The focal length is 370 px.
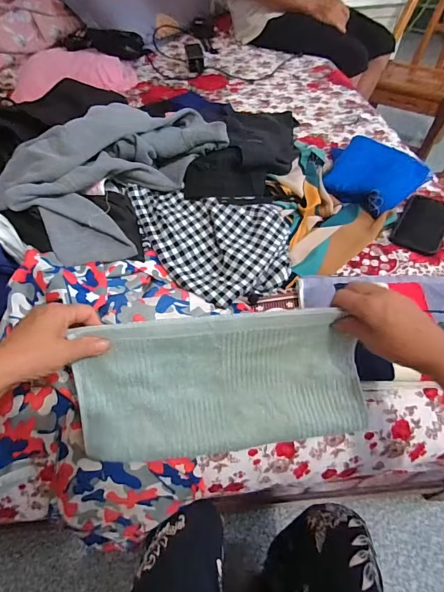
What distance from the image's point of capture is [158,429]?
1.387ft

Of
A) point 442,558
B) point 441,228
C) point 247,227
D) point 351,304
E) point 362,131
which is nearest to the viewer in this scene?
point 351,304

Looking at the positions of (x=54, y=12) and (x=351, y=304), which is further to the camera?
(x=54, y=12)

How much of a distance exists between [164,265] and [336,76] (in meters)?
0.922

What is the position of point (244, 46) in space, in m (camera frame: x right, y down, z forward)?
(0.074, -0.857, 1.288)

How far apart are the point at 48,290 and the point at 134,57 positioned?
42.44 inches

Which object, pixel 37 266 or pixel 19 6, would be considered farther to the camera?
pixel 19 6

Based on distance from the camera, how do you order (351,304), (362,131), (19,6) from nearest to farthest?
(351,304), (362,131), (19,6)

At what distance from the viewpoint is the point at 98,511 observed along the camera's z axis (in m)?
0.468

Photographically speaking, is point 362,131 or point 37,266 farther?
point 362,131

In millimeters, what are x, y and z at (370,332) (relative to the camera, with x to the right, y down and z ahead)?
(157, 40, 409)

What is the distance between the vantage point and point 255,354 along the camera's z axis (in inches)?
17.48

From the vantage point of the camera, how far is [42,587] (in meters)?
0.735

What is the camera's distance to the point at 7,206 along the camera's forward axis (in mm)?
516

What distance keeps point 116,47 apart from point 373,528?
4.967ft

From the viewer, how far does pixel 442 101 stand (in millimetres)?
1406

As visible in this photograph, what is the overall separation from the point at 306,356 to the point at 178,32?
1.338 meters

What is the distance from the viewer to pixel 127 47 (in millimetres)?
1183

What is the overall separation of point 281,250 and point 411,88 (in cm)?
124.0

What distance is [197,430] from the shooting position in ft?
1.414

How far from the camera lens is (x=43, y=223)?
51.0cm

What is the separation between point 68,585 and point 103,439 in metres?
0.580

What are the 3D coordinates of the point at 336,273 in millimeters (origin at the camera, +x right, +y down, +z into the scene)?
(189, -38, 638)
